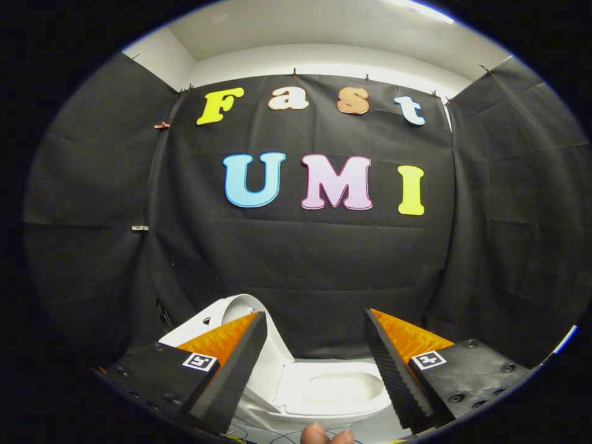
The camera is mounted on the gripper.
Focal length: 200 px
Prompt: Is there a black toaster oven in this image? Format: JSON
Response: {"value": false}

Prompt: What's the range from the camera to the point at (369, 156)? In millimetres, please. No need to be exact. Format: JSON
Response: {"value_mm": 960}

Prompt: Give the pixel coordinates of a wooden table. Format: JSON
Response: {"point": null}

Prompt: For this image, determine the depth of the booth wall at (319, 272). In millimetres, please. No need to be exact. Format: JSON
Response: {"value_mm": 932}

